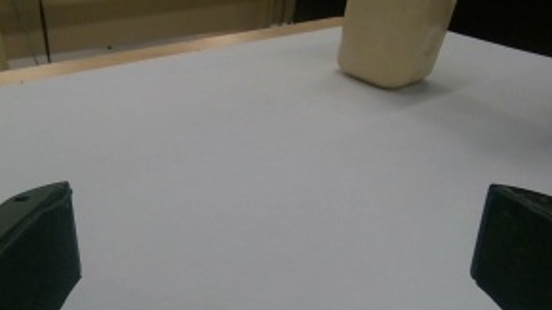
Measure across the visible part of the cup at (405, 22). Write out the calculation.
True size ≈ 10.0 cm
Endpoints: (345, 10), (445, 31)
Apparent size = √((445 - 345)² + (31 - 10)²) = 102 px
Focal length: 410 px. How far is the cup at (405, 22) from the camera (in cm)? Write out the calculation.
Distance from the camera = focal length × true size / apparent size = 410 × 10.0 / 102 = 40.2 cm
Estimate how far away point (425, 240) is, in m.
0.237
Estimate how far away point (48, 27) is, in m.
1.446
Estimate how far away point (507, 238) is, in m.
0.086
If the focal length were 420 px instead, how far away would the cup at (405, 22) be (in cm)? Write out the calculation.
Distance from the camera = focal length × true size / apparent size = 420 × 10.0 / 102 = 41.2 cm
